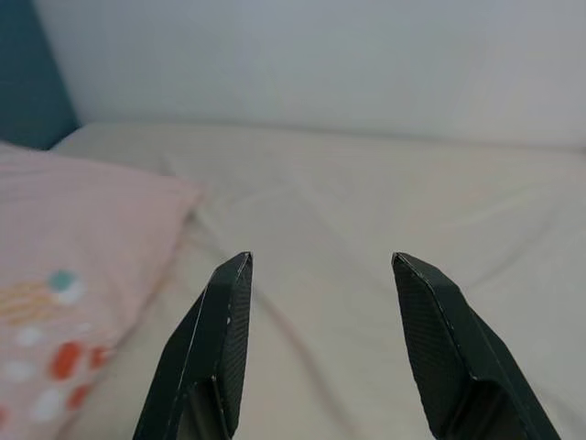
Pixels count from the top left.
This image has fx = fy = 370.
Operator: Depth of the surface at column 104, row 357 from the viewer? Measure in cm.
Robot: ~39.0 cm
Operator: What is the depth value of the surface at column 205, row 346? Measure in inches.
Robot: ~2.9 in
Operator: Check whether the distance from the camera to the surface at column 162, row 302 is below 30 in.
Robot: yes
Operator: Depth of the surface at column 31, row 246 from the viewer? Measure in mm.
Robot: ~398 mm
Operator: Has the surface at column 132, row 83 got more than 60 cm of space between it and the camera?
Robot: yes
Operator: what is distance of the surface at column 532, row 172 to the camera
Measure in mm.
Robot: ~802 mm
